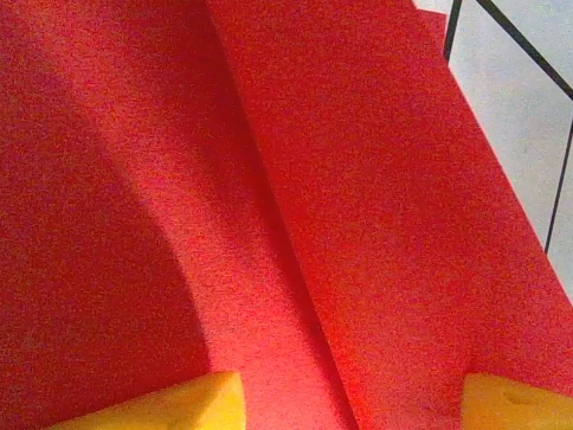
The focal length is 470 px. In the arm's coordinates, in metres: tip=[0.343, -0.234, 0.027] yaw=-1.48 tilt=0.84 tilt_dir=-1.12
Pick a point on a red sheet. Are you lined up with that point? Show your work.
Red sheet: at (134, 269)
Where the gripper would land, going straight down: (292, 364)
Error right in the image: about -0.032 m
Error up in the image: about 0.029 m
Image right, in the arm's axes = (cos(yaw), sin(yaw)) = (cos(-1.48), sin(-1.48)) = (0.091, -0.996)
Image up, in the arm's axes = (-sin(yaw), cos(yaw)) = (0.996, 0.091)
Move = error right * image right + error up * image up = -0.032 * (0.091, -0.996) + 0.029 * (0.996, 0.091) = (0.026, 0.035) m
Target = tip + move = (0.343, -0.234) + (0.026, 0.035) = (0.369, -0.199) m
Length of the move = sqrt(0.026^2 + 0.035^2) = 0.044 m
Lined up (within 0.02 m)? 0.044 >= 0.02, so no
